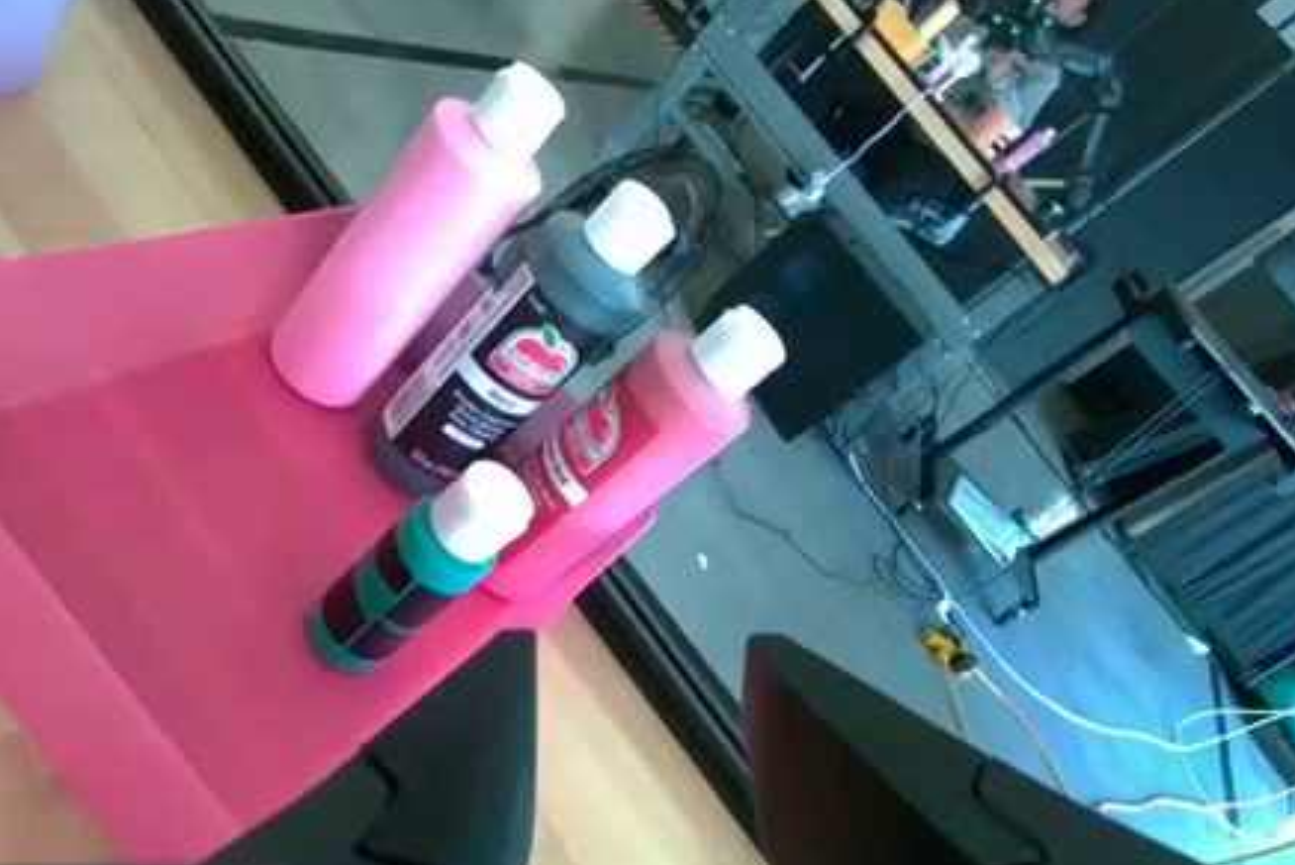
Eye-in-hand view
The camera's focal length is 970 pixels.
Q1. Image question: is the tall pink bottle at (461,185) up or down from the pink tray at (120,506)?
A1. up

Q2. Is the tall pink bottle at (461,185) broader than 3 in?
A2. no

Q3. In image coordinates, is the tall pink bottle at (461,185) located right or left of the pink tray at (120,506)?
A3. right

